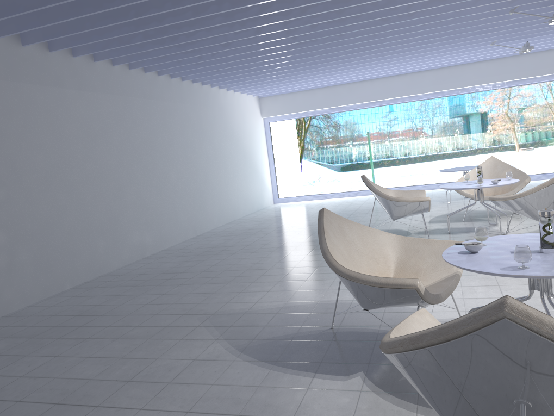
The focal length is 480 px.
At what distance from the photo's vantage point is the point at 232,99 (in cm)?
950

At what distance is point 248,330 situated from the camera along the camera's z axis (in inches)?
123

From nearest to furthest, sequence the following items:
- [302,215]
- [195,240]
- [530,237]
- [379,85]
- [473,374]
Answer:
[473,374], [530,237], [195,240], [302,215], [379,85]

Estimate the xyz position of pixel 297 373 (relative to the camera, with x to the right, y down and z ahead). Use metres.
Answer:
(0.10, 0.84, 2.44)

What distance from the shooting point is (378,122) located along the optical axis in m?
12.0

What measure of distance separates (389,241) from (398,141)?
9305 millimetres

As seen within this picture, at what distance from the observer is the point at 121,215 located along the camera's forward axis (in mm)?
5929

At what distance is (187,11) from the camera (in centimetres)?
448

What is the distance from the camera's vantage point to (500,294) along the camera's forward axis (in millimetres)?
3243

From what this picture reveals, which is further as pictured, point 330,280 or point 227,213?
point 227,213

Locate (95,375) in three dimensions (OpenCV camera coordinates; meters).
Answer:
(-1.03, 0.95, 2.72)

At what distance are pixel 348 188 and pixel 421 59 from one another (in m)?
4.53

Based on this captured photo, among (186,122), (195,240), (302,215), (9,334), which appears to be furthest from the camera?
(302,215)

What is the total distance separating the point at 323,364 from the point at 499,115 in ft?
33.8

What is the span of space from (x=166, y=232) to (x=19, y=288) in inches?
102

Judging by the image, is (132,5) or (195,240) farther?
(195,240)

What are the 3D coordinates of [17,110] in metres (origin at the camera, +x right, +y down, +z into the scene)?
(-2.46, -0.92, 4.57)

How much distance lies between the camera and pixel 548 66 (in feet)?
29.9

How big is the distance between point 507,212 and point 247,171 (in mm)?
5198

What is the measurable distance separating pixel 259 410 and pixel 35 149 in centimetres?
378

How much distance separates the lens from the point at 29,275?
455cm

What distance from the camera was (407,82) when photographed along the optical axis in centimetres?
993

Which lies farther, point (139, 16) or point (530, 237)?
point (139, 16)
